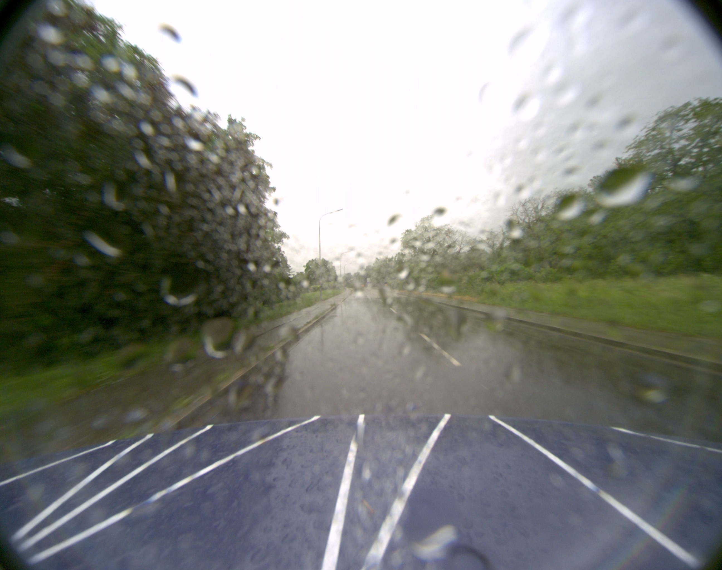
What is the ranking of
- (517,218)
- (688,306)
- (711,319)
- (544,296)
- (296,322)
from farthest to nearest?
1. (517,218)
2. (544,296)
3. (296,322)
4. (688,306)
5. (711,319)

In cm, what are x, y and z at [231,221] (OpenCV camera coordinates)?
(-289, -147, 558)

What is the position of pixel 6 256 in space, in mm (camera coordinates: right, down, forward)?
(-4652, -414, 3314)

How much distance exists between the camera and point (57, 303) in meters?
4.12

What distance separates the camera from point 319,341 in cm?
769

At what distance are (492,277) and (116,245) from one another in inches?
874

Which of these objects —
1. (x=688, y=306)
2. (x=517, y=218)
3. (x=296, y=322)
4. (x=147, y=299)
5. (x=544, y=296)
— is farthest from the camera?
(x=517, y=218)

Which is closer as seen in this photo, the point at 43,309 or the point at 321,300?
the point at 43,309

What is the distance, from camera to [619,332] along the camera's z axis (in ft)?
24.3

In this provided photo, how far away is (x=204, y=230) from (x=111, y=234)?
6.04ft

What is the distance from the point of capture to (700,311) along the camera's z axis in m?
6.34

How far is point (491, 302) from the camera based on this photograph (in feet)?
50.4

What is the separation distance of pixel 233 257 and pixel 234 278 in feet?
4.00

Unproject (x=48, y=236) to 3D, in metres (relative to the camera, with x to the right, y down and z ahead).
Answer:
(-4.89, -0.80, 3.94)

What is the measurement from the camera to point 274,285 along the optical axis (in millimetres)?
17260

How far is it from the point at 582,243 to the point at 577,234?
11.0m

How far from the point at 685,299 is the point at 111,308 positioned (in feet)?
52.9

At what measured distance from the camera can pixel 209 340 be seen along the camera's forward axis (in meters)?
6.90

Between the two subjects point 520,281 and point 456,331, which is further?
point 520,281

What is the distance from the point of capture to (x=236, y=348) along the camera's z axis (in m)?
6.47

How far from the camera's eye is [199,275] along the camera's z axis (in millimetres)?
6926

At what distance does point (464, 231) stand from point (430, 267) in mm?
30467

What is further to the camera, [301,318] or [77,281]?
[301,318]
